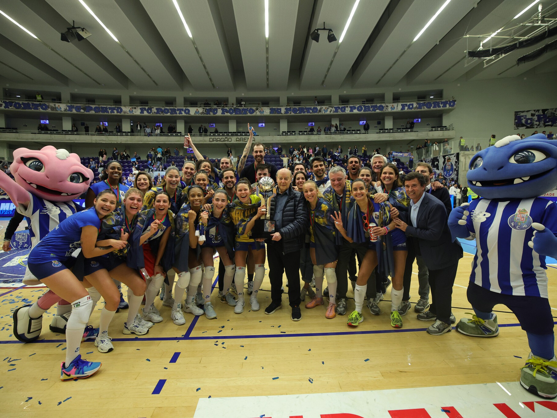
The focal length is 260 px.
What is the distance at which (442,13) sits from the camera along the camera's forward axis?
49.9 feet

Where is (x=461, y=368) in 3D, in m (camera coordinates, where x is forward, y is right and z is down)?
(2.59, 1.79, 1.55)

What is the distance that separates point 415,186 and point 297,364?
233 cm

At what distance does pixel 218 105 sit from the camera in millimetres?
28110

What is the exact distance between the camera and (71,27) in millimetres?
15733

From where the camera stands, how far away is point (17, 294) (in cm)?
448

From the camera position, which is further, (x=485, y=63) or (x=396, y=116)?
(x=396, y=116)

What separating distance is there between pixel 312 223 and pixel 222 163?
1.95 m

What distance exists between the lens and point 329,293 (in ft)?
12.7

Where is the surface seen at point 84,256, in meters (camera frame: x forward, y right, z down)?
(2.80, -2.07, 0.50)

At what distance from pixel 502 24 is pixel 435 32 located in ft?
11.2

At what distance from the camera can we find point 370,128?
29.0m

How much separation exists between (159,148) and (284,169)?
2603 centimetres

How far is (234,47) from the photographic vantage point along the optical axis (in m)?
23.3

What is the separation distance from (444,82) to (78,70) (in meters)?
32.3

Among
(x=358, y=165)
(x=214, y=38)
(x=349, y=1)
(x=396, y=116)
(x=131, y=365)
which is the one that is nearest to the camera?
(x=131, y=365)

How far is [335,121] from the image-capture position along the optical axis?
28.6 metres

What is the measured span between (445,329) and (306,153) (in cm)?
2161

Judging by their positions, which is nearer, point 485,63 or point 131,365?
point 131,365

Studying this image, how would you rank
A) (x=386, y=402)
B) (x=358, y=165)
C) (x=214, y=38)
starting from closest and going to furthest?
(x=386, y=402)
(x=358, y=165)
(x=214, y=38)

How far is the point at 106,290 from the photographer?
9.34ft

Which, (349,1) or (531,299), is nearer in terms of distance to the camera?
(531,299)

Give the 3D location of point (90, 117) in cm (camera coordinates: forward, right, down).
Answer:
(2682, -1919, -936)
